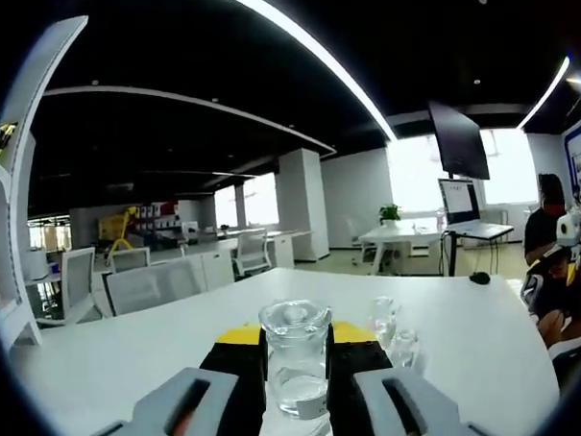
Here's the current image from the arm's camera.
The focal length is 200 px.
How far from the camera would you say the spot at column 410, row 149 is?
4.06 meters
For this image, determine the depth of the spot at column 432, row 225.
2.20 meters
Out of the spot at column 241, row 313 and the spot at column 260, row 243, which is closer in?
the spot at column 241, row 313
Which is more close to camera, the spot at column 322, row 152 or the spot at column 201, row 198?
the spot at column 322, row 152
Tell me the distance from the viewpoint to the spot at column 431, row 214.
3.85 meters
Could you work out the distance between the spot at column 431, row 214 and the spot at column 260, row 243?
3.82 meters
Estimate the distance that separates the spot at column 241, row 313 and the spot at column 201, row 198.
5.97 meters
